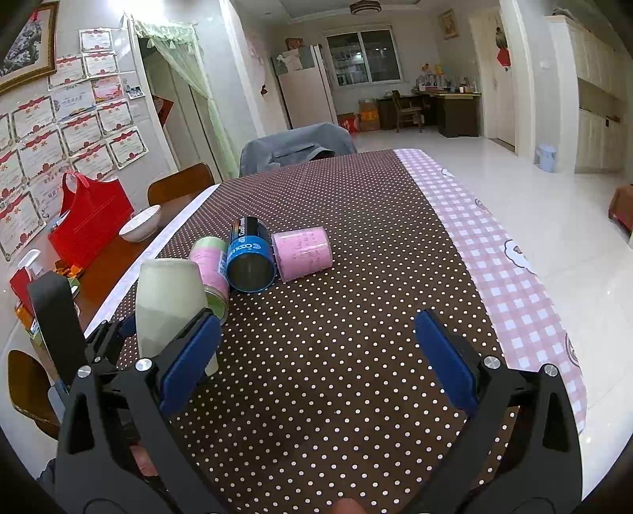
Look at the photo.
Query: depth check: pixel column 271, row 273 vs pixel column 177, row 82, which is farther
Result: Pixel column 177, row 82.
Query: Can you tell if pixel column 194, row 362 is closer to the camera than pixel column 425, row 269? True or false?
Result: True.
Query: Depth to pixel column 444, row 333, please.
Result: Approximately 3.4 in.
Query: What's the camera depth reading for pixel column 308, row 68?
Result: Approximately 121.0 in.
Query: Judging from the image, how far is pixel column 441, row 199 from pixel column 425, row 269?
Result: Approximately 7.6 in.
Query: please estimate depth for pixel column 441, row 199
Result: Approximately 15.7 in.
